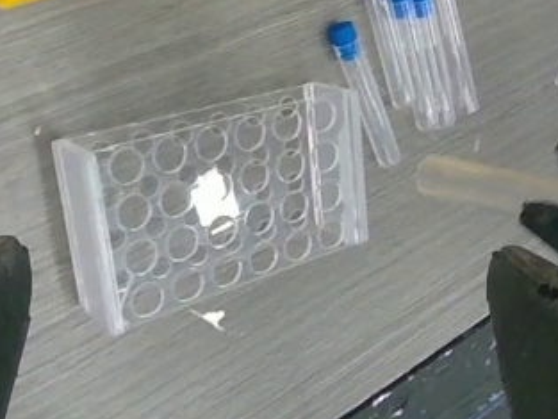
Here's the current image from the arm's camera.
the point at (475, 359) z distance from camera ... 50 cm
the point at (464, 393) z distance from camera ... 51 cm
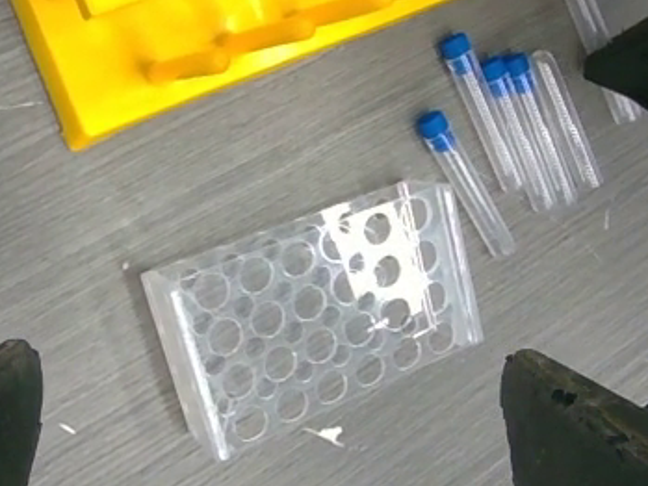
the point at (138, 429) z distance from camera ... 33 cm
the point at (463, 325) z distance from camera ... 36 cm
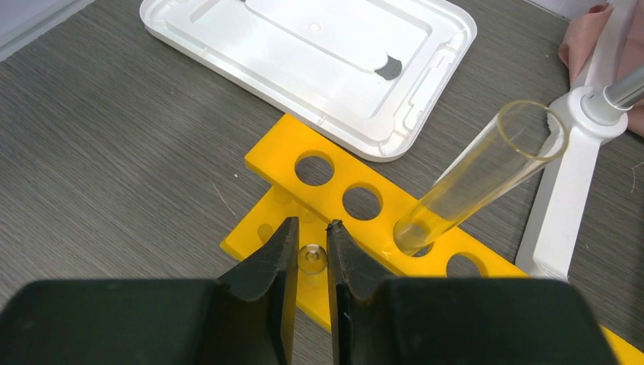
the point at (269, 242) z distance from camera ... 11 cm
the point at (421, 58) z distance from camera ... 33 cm
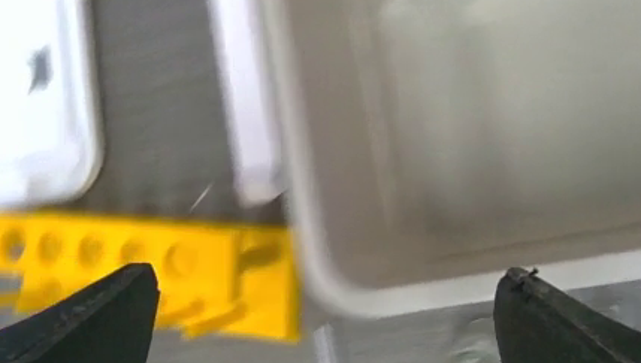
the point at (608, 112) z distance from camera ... 37 cm
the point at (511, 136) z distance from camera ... 39 cm
